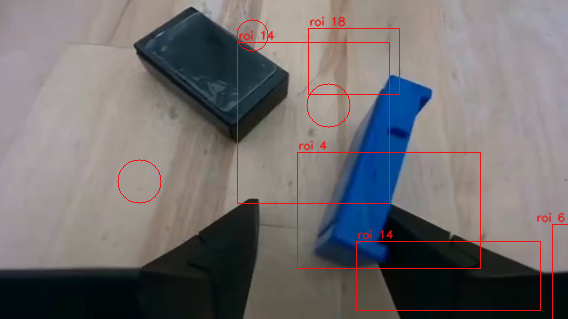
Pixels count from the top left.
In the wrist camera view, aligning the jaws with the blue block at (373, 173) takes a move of 1.3 cm to the right and 2.5 cm up.
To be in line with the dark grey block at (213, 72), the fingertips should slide 3.9 cm to the left.
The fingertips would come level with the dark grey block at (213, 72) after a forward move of 2.3 cm.
